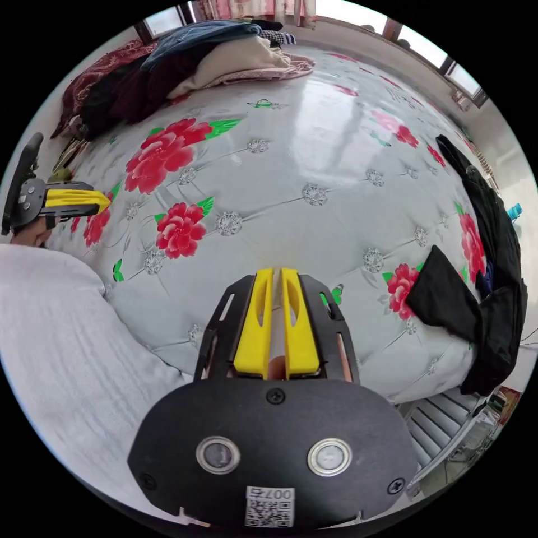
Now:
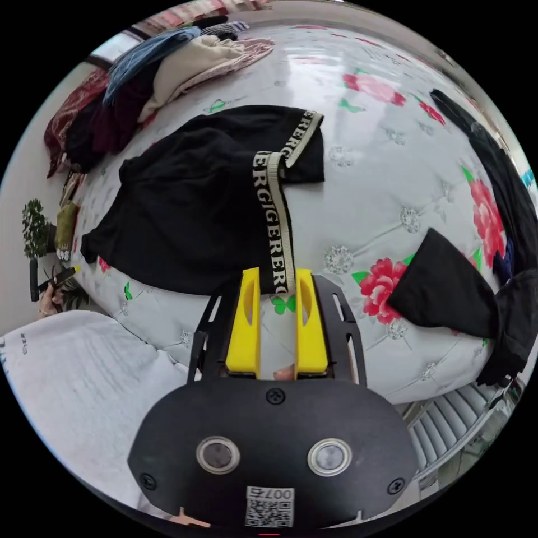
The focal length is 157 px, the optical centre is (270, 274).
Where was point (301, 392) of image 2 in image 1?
on the gripper
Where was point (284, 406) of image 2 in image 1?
on the gripper
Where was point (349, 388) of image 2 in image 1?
on the gripper
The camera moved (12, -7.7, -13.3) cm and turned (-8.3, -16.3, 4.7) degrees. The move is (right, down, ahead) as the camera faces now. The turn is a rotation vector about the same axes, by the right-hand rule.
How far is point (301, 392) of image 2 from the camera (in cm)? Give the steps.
In image 1: it moves with the camera, so can't triangulate
Estimated depth ≈ 4.5 cm
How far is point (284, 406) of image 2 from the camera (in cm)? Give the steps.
In image 1: it moves with the camera, so can't triangulate
Estimated depth ≈ 4.1 cm
